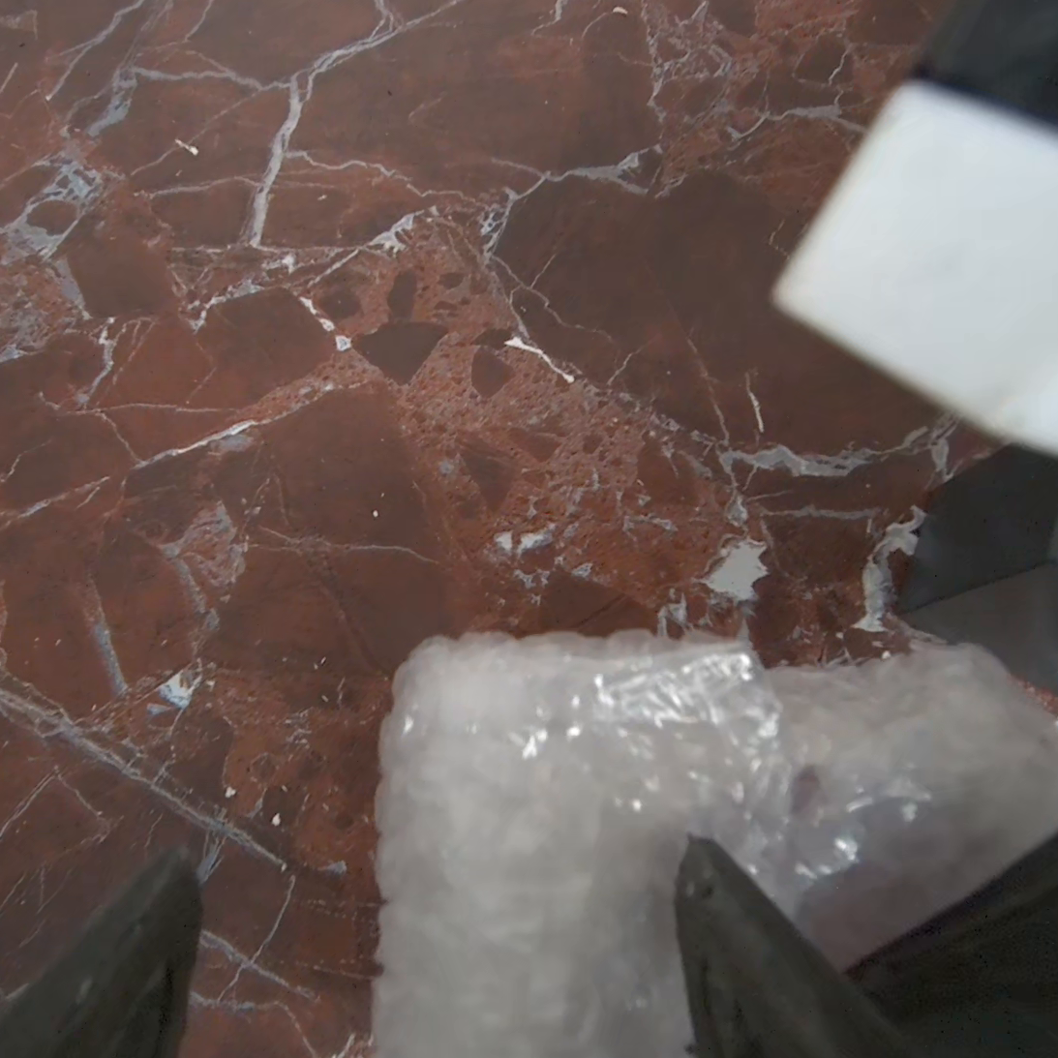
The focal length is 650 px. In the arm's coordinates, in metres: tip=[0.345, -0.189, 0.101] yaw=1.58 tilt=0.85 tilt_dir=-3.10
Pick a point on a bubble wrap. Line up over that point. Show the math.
Bubble wrap: at (879, 779)
Going straight down, the gripper lands at: (448, 832)
Offset right in the image ≈ 0.068 m
Offset up in the image ≈ 0.012 m
Image right, in the arm's axes = (cos(yaw), sin(yaw)) = (cos(1.58), sin(1.58)) = (-0.009, 1.000)
Image up, in the arm's axes = (-sin(yaw), cos(yaw)) = (-1.000, -0.009)
Move = offset right * image right + offset up * image up = 0.068 * (-0.009, 1.000) + 0.012 * (-1.000, -0.009) = (-0.013, 0.068) m
Target = tip + move = (0.345, -0.189) + (-0.013, 0.068) = (0.332, -0.121) m
Distance to move = sqrt((-0.013)^2 + 0.068^2) = 0.069 m
Lined up before moving (within 0.02 m)? 0.069 >= 0.02, so no
